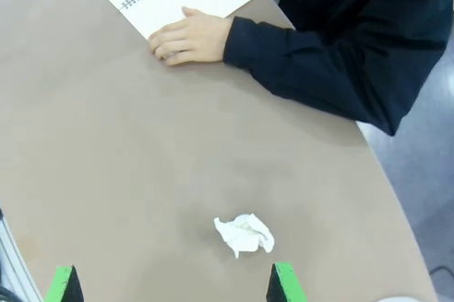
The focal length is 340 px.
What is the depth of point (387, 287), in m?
0.47
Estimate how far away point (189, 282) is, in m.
0.50
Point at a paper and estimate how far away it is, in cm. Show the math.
Pixel: (245, 233)
Edges: (223, 238), (269, 229)
Apparent size = sqrt((269 - 223)^2 + (238 - 229)^2) = 47 px
Physical size ≈ 6.8 cm
Distance = focal length * physical size / apparent size = 340 * 6.8 / 47 = 49.2 cm
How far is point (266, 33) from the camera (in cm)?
44.0
